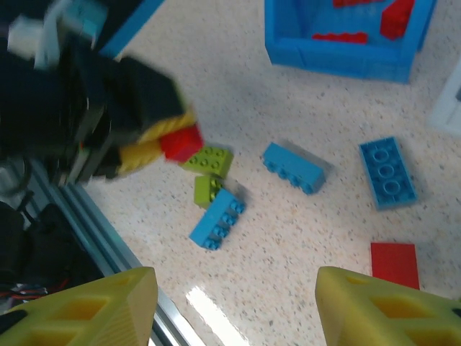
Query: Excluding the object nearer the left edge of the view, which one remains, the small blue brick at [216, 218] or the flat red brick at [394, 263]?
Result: the flat red brick
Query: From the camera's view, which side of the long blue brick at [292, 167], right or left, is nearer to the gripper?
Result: left
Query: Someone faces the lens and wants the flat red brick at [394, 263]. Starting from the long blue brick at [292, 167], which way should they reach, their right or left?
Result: left
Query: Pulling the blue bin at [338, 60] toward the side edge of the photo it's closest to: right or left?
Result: right
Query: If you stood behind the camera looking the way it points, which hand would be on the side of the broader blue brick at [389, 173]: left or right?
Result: right
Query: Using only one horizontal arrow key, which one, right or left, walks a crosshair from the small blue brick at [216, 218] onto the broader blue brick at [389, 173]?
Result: right
